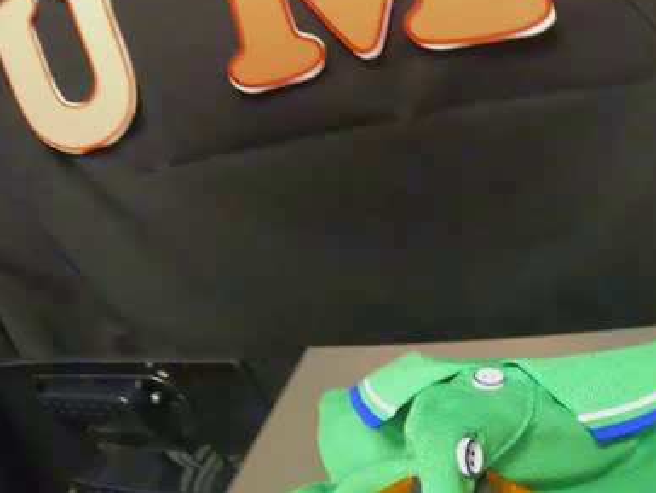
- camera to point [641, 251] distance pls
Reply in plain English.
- The image puts point [641, 251] at a depth of 0.613 m.
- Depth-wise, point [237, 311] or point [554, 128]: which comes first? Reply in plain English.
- Of point [237, 311] and point [554, 128], the lower depth value goes to point [554, 128].
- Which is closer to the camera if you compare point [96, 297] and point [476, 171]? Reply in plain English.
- Between point [476, 171] and point [96, 297], the nearer to the camera turns out to be point [476, 171].
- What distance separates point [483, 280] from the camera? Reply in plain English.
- The camera sees point [483, 280] at a depth of 0.706 m.
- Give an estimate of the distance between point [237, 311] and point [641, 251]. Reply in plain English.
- The distance from point [237, 311] to point [641, 251] is 0.610 m.
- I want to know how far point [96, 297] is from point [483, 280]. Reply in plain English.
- Taking depth into account, point [96, 297] and point [483, 280] are 0.710 m apart.
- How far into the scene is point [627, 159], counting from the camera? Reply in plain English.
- By my estimate, point [627, 159] is 0.560 m from the camera.
